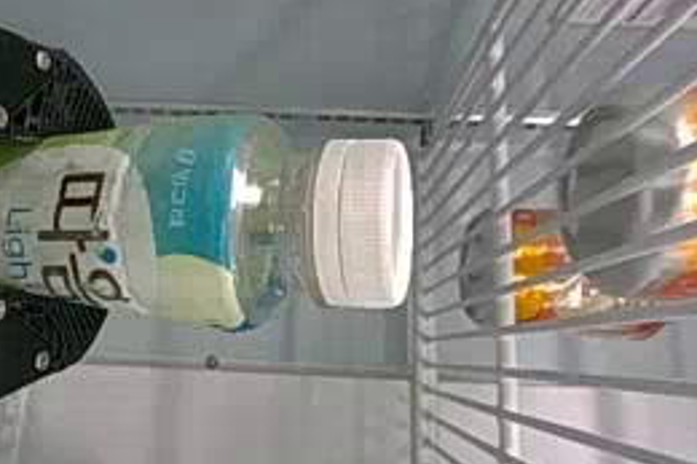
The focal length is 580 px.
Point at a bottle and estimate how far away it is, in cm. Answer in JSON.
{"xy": [170, 218], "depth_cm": 12.6}
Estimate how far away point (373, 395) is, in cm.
41.0
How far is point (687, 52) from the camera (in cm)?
33.3
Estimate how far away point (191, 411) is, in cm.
41.0
